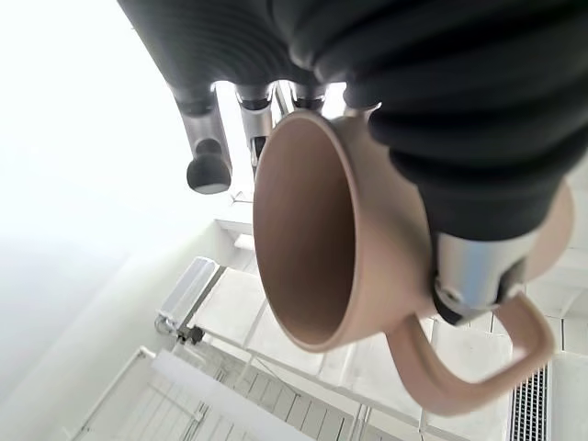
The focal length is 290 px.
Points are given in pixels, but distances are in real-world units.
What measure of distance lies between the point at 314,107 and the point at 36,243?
1.571 meters

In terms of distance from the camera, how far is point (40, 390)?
122.9 centimetres

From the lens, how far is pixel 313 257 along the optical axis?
15.4cm

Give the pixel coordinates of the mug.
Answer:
(350, 257)

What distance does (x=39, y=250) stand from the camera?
1227 mm

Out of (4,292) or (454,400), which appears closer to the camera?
(454,400)

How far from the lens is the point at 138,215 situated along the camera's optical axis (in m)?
1.599

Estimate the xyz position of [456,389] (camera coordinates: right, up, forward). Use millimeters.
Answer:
(55, -53, 102)

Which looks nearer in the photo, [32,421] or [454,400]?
[454,400]

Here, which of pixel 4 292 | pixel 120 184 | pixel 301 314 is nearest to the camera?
pixel 301 314

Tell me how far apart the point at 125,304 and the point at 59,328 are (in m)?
0.294

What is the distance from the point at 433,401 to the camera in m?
0.103

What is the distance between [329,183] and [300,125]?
39 mm

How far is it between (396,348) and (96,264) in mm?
1676

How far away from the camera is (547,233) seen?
11.6 centimetres

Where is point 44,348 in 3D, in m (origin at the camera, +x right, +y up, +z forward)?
(-1.107, -0.481, 1.242)

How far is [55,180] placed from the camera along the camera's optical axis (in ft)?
4.193

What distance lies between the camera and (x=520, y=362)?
10.2 centimetres
